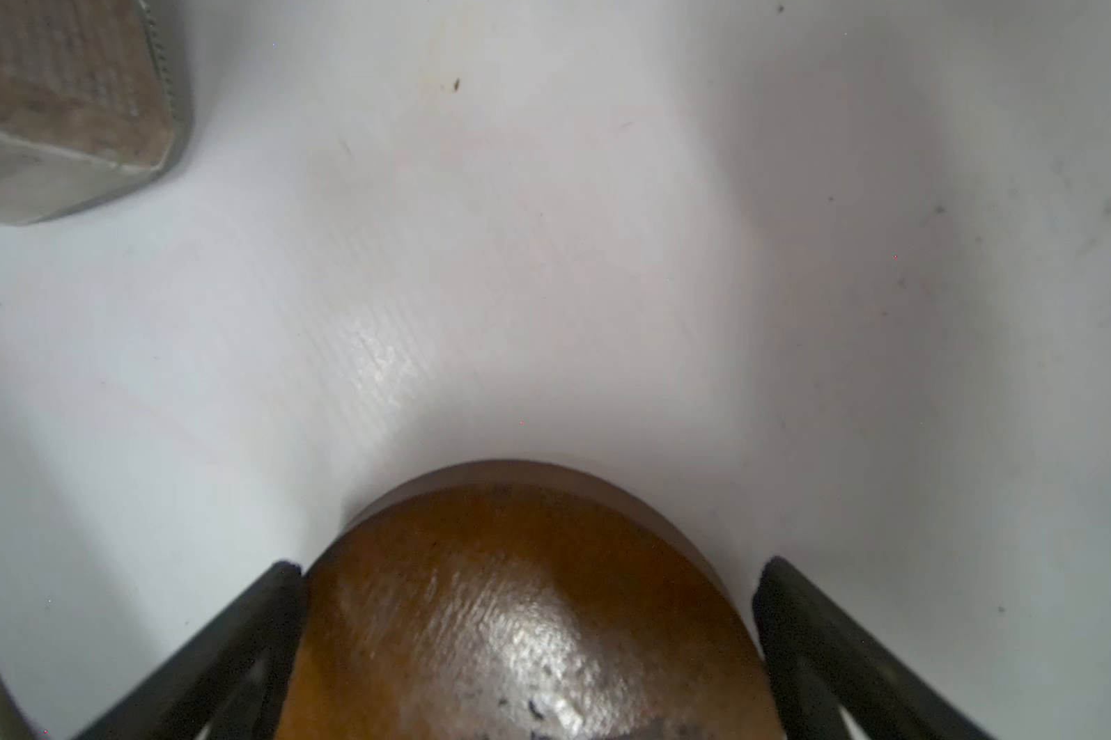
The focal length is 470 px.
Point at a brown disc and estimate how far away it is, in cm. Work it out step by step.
Pixel: (513, 608)
Edges: (308, 601), (727, 601)
Span in the image = 727 - 308 = 419 px
Physical span ≈ 7.9 cm
Distance from the camera = focal length × physical span / span in the image = 470 × 7.9 / 419 = 8.9 cm
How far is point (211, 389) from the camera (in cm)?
9.8
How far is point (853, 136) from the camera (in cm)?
8.3
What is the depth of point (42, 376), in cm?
10.2
